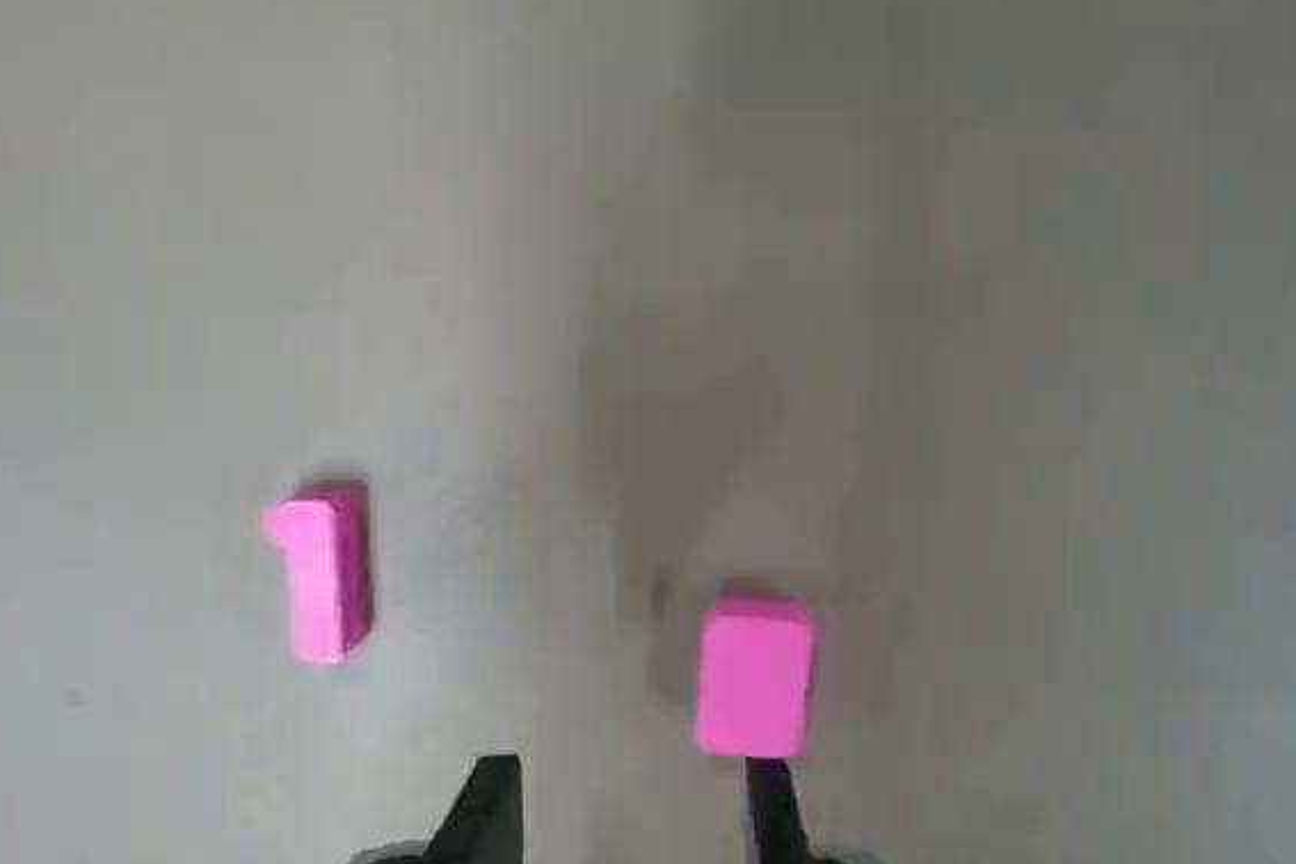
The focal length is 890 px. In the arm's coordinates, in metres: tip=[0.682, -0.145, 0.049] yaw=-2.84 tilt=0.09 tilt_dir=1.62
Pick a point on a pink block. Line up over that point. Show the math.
Pink block: at (757, 677)
Where the gripper would land: (655, 685)
Offset right in the image ≈ 0.023 m
Offset up in the image ≈ 0.006 m
Image right, in the arm's axes = (cos(yaw), sin(yaw)) = (cos(-2.84), sin(-2.84)) = (-0.955, -0.297)
Image up, in the arm's axes = (-sin(yaw), cos(yaw)) = (0.297, -0.955)
Move = offset right × image right + offset up × image up = 0.023 × (-0.955, -0.297) + 0.006 × (0.297, -0.955) = (-0.020, -0.013) m
Target = tip + move = (0.682, -0.145) + (-0.020, -0.013) = (0.662, -0.158) m
Distance to move = √((-0.020)² + (-0.013)²) = 0.024 m
Already lined up (within 0.02 m)? 0.024 ≥ 0.02, so no
